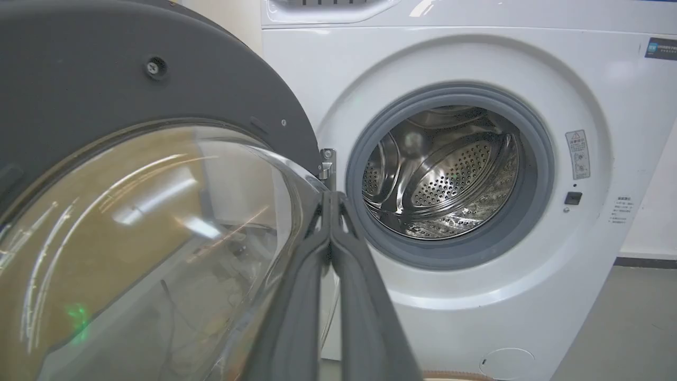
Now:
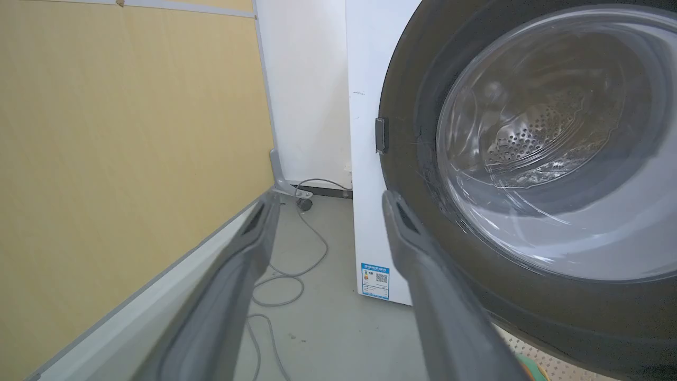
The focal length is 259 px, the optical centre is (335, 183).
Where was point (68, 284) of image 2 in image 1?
out of view
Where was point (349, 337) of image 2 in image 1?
out of view
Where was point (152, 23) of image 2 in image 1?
hidden
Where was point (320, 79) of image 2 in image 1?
hidden
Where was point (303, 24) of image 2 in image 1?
hidden
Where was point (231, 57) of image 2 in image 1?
hidden
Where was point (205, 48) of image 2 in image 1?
hidden
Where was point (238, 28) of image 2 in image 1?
hidden
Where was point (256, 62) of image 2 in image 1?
hidden
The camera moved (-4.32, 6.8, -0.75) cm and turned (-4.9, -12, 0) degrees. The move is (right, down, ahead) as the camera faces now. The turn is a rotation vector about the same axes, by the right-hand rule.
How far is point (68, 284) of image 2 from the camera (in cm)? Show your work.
In image 1: out of view, so can't triangulate
Depth by eye ≈ 55.7 cm
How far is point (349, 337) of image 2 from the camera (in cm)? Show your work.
In image 1: out of view, so can't triangulate
Depth by eye ≈ 62.1 cm
